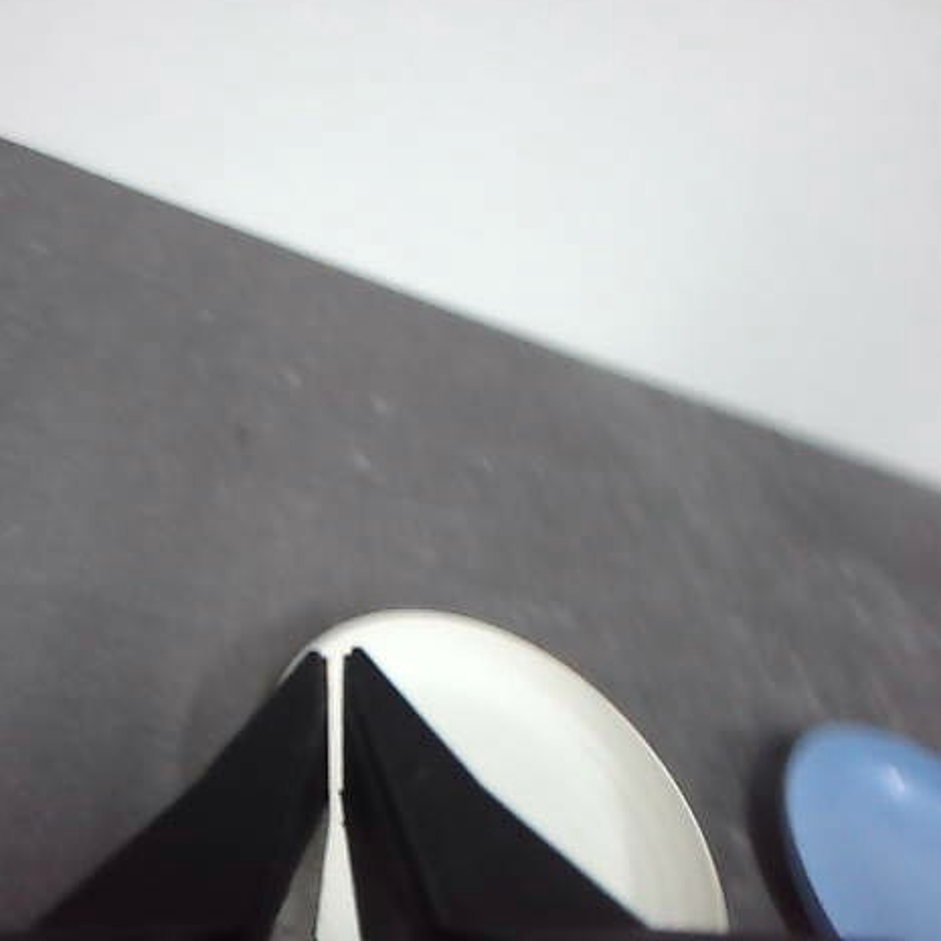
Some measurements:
jaw tips to the white plate near 545,782 forward along the gripper's axis:
23.7cm
wrist-cam end effector alignment to the white plate near 545,782:
Right by 9.4cm, down by 21.5cm
